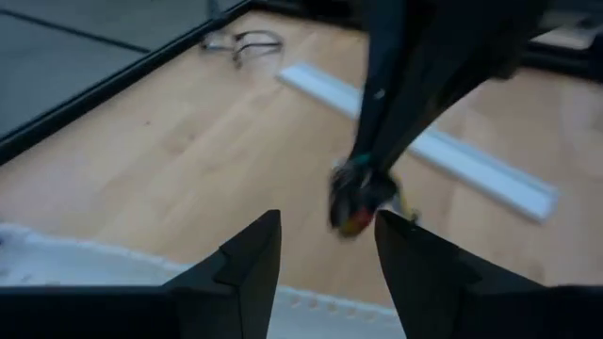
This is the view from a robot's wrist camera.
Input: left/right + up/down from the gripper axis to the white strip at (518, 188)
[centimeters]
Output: 23.1 centimeters to the right / 7.8 centimeters down
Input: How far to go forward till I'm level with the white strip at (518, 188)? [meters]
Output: 0.217 meters
